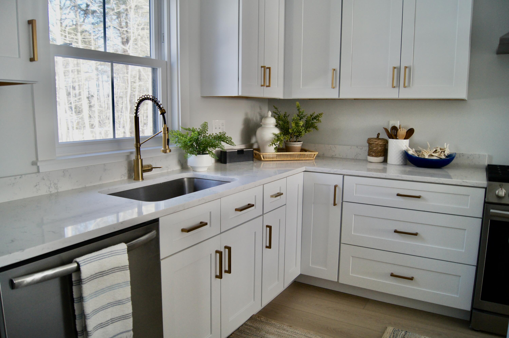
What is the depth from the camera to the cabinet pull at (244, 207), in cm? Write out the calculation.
Edges: (235, 211), (254, 204)
True span parallel to the image plane ≈ 10.6 cm
Span in pixels = √((254 - 235)² + (211 - 204)²) = 20 px
Focal length ≈ 380 px
Distance = focal length × true span / span in pixels = 380 × 10.6 / 20 = 201.4 cm
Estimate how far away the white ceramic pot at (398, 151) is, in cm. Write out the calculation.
Edges: (398, 139), (398, 164)
True span parallel to the image plane ≈ 19.3 cm
Span in pixels = 164 - 139 = 25 px
Distance = focal length × true span / span in pixels = 380 × 19.3 / 25 = 293.4 cm
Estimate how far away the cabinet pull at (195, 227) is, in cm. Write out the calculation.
Edges: (181, 231), (207, 222)
True span parallel to the image plane ≈ 11.7 cm
Span in pixels = √((207 - 181)² + (231 - 222)²) = 28 px
Distance = focal length × true span / span in pixels = 380 × 11.7 / 28 = 158.8 cm
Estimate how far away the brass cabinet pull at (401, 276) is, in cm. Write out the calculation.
Edges: (390, 274), (413, 278)
True span parallel to the image plane ≈ 15.3 cm
Span in pixels = √((413 - 390)² + (278 - 274)²) = 23 px
Distance = focal length × true span / span in pixels = 380 × 15.3 / 23 = 252.8 cm
